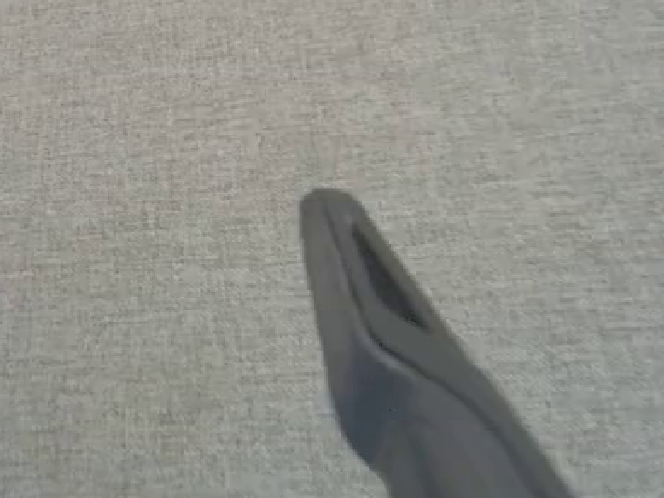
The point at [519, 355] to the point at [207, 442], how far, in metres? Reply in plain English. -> Close to 0.059 metres.
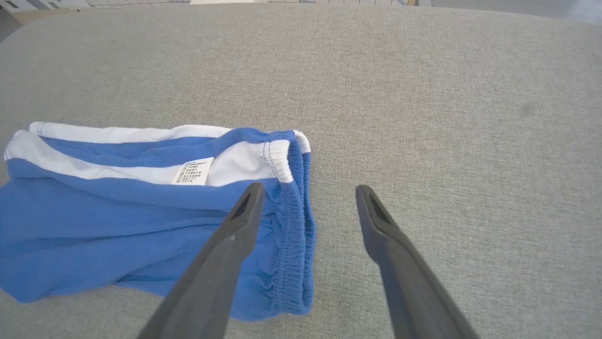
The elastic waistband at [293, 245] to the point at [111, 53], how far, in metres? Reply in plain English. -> Close to 0.343 metres.
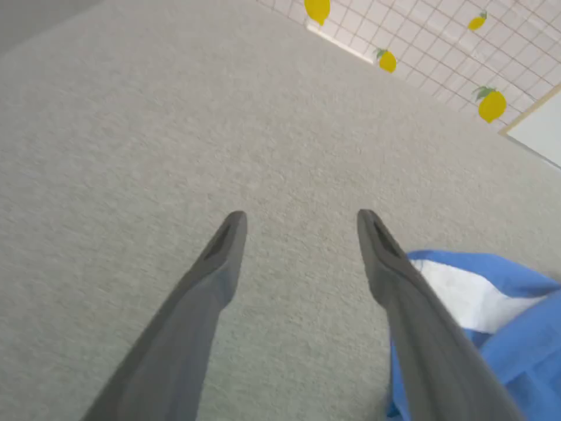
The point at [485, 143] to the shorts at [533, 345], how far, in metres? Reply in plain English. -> Close to 0.259 metres.
